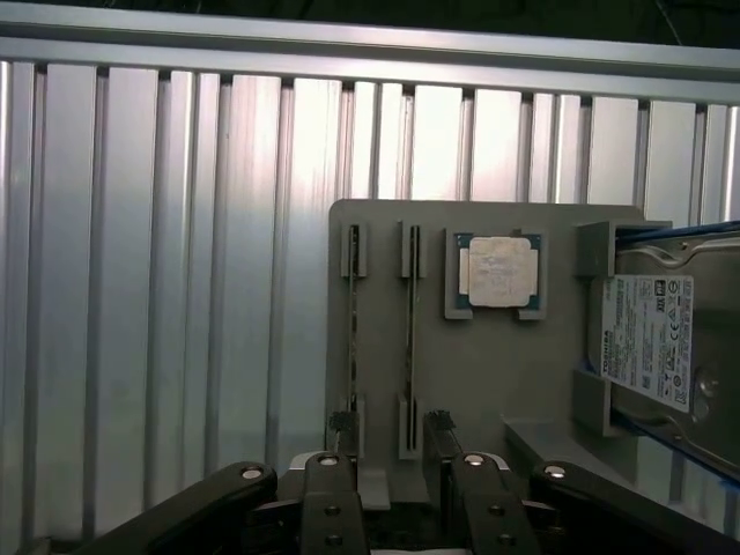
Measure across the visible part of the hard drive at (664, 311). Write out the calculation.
Actual size ~ 10.5 cm
Endpoints: (664, 230), (664, 442)
Size in the image = 442 - 230 = 212 px
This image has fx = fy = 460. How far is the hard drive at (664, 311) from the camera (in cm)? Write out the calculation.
Distance = focal length * actual size / size in the image = 460 * 10.5 / 212 = 22.8 cm
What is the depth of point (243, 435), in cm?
29.5
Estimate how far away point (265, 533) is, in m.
0.09
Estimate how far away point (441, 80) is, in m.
0.30
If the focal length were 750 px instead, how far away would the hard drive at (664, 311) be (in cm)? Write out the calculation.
Distance = focal length * actual size / size in the image = 750 * 10.5 / 212 = 37.1 cm
